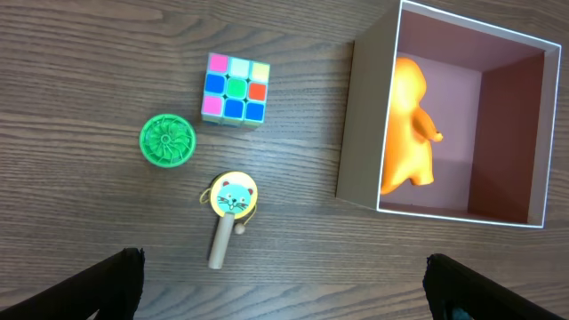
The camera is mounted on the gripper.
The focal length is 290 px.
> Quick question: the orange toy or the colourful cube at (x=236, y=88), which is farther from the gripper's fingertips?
The orange toy
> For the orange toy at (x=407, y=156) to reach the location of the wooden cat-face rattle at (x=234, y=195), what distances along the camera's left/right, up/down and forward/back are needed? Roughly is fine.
Left: 18 cm; down: 4 cm; forward: 1 cm
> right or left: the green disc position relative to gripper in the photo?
Left
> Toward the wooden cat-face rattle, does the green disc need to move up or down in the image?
Down
